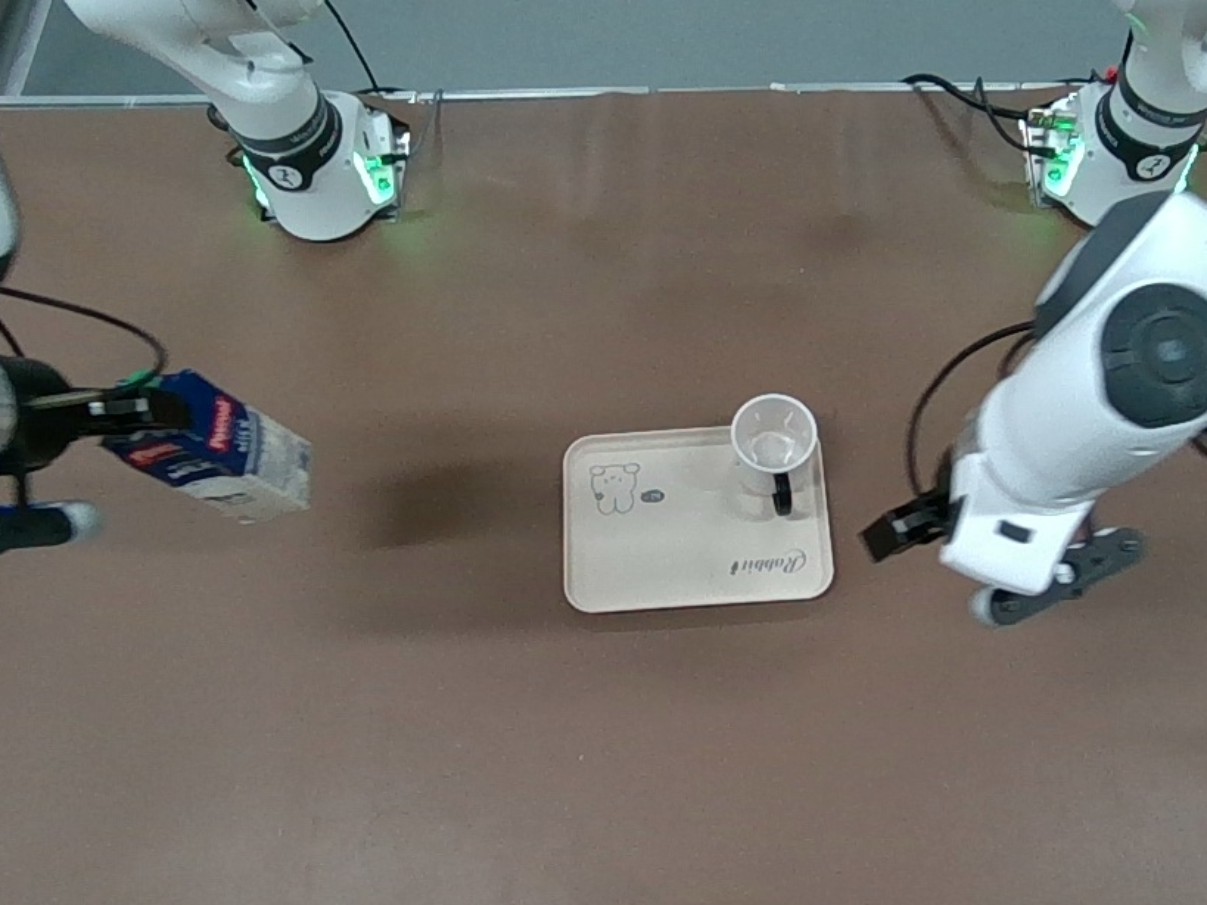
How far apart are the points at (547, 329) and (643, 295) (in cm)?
12.9
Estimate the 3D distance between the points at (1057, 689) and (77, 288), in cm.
132.1
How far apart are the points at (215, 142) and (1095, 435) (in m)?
1.328
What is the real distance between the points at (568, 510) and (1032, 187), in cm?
74.9
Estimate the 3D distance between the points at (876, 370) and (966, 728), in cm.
44.7
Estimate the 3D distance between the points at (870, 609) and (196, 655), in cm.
76.0
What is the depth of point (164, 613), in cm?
110.9
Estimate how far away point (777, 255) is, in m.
1.252
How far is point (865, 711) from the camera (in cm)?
105.5
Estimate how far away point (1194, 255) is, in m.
0.482
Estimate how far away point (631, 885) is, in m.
0.995
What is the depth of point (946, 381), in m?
1.197
